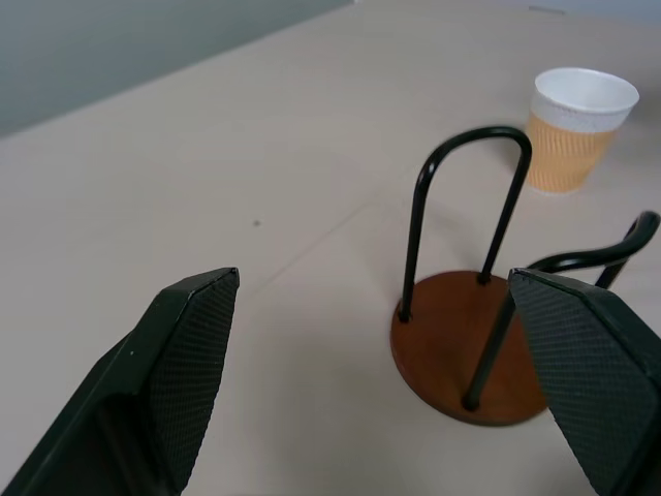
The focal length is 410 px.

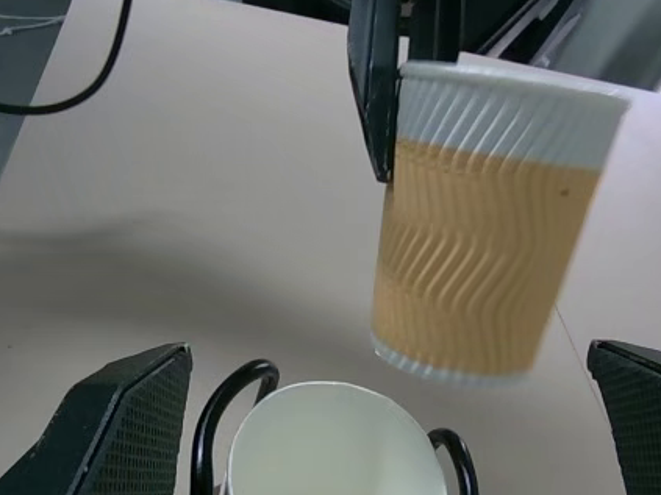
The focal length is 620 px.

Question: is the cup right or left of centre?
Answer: right

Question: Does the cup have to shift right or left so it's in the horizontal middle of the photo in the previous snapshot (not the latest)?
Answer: left

